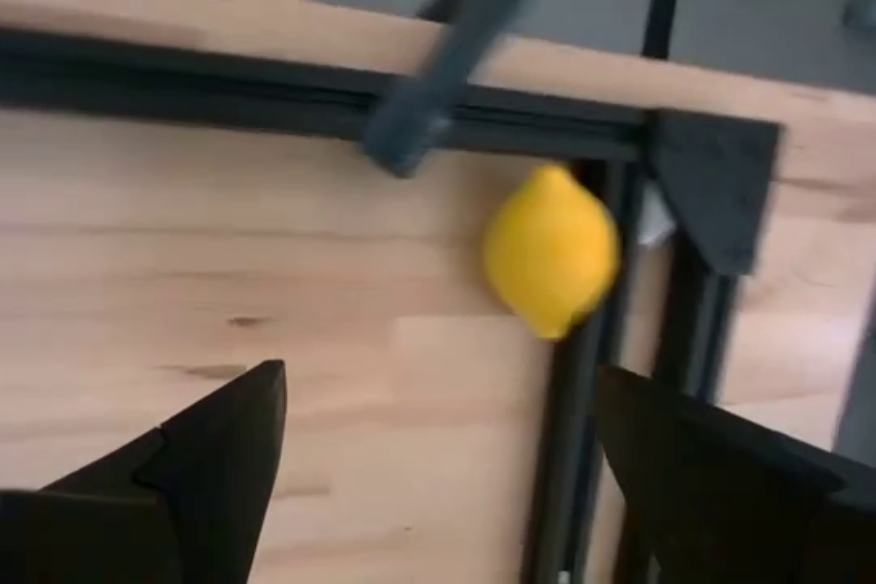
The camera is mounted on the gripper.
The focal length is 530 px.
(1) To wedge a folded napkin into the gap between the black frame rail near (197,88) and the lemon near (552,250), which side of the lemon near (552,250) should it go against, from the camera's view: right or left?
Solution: left
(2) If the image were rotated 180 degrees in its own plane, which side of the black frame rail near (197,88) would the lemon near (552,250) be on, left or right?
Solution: left
